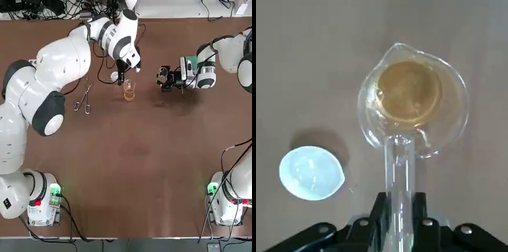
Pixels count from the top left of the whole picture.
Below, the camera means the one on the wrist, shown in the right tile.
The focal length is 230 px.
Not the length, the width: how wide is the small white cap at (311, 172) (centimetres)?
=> Probably around 6.7 centimetres.
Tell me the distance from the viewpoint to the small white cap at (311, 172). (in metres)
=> About 0.251 metres from the camera.
